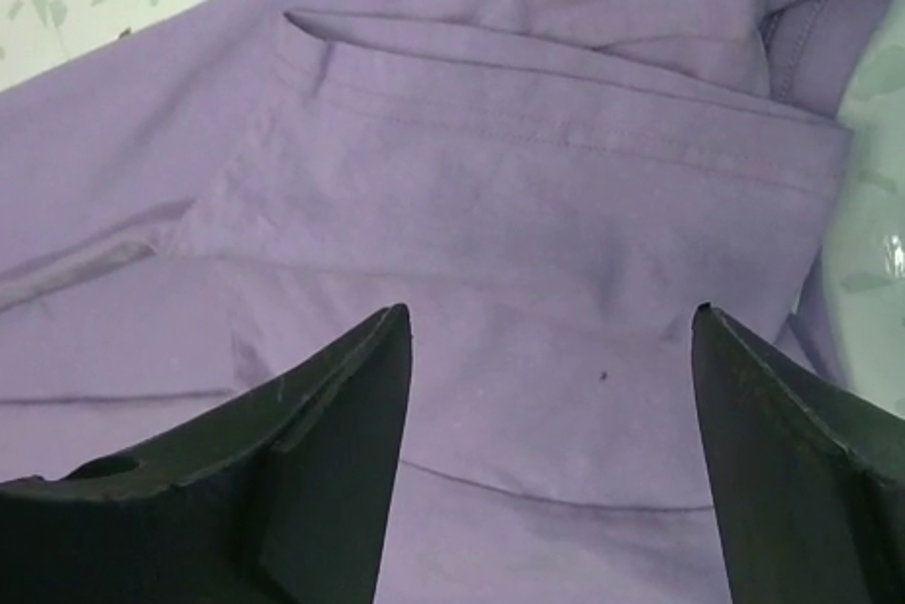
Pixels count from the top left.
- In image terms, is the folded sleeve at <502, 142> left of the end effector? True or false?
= True.
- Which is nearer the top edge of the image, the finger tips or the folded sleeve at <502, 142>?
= The folded sleeve at <502, 142>.
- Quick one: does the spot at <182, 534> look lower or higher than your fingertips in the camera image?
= Lower.
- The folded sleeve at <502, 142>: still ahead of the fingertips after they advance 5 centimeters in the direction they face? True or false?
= True.
